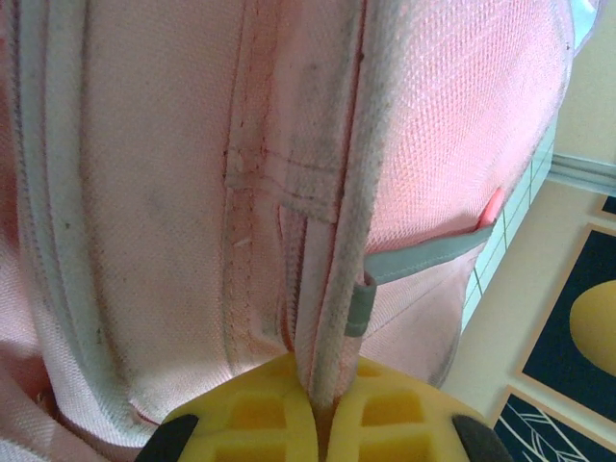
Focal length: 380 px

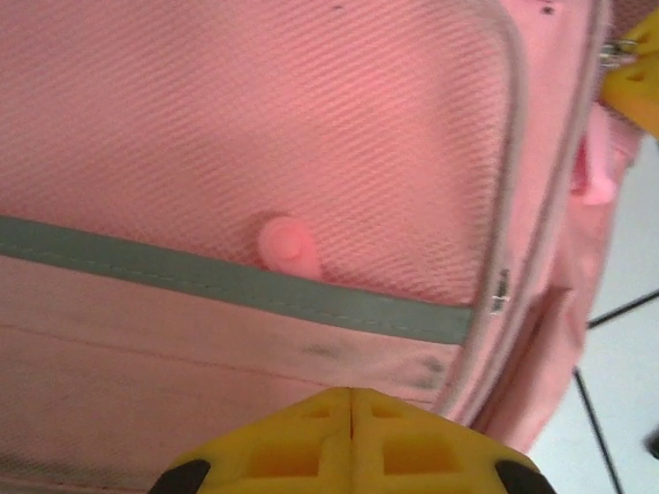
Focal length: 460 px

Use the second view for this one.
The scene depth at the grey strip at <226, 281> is 12 centimetres.
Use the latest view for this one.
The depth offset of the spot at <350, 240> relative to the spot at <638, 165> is -12 centimetres.
